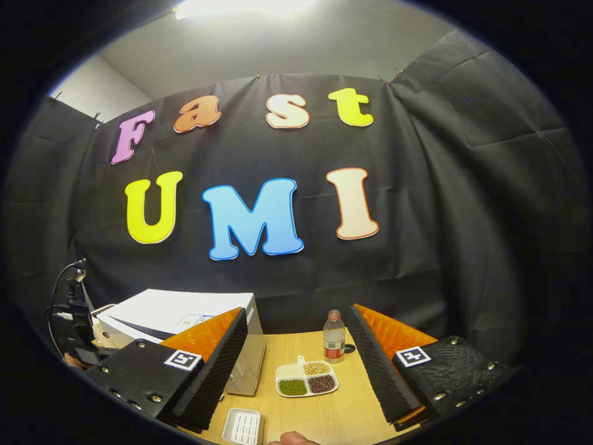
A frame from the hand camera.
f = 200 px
Give the pixel coordinates of the small bottle.
(333, 337)
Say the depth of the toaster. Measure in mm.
No toaster in view
Please report the distance between the lens and pixel (404, 99). Measure in mm.
672
